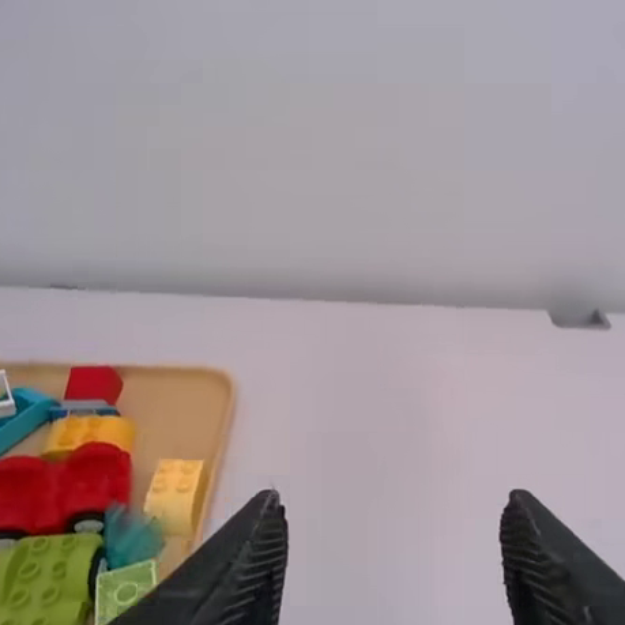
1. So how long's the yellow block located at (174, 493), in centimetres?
5.3 centimetres
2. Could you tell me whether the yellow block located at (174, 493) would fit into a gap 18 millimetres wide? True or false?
false
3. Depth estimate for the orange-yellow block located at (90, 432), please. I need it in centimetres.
39.1 centimetres
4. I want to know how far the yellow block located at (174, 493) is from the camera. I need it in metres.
0.360 metres
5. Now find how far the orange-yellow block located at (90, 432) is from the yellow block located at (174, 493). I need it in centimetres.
8.8 centimetres
